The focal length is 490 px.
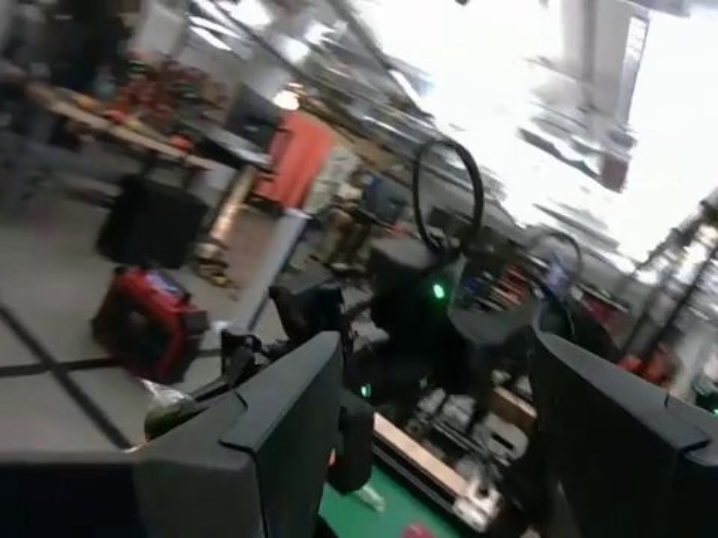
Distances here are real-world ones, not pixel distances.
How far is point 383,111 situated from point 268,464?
5061 millimetres

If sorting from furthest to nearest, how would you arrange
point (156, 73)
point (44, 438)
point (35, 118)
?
point (156, 73), point (35, 118), point (44, 438)

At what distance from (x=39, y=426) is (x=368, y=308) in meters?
1.857

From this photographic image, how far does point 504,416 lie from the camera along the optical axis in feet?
5.580

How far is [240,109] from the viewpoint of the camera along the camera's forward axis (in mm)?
4082

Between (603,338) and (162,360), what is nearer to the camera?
(603,338)

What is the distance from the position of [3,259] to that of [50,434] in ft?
4.724

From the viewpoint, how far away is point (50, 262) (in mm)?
2974

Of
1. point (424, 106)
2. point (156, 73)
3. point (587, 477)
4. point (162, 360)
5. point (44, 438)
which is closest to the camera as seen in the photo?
point (587, 477)

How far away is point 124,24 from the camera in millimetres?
3581

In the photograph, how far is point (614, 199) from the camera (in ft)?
13.534

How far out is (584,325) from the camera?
0.527 metres

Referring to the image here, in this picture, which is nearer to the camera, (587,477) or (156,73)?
(587,477)

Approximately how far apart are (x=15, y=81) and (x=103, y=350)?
218.1 cm

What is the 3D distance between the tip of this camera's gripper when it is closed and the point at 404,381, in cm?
27.1

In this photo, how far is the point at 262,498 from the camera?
0.059 meters

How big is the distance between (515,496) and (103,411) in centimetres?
180.0

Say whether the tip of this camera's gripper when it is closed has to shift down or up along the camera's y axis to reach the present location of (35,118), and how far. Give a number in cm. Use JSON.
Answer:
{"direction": "up", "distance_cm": 100.3}

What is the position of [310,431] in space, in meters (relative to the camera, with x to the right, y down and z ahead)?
(-0.008, 0.026, 0.078)

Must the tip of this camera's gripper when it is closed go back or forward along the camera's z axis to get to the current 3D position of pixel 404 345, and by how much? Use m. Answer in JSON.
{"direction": "forward", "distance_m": 0.262}

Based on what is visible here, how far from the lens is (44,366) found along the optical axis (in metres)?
2.072

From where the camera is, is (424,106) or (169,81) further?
(424,106)

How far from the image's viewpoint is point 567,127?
13.909 ft

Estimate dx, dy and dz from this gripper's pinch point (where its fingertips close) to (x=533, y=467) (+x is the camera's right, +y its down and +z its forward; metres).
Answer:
(0.235, 0.269, 0.573)

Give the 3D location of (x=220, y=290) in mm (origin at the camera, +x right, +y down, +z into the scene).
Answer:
(-1071, 170, 3884)

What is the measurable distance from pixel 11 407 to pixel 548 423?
2151mm

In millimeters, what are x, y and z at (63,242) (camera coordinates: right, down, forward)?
(-1932, -172, 3328)
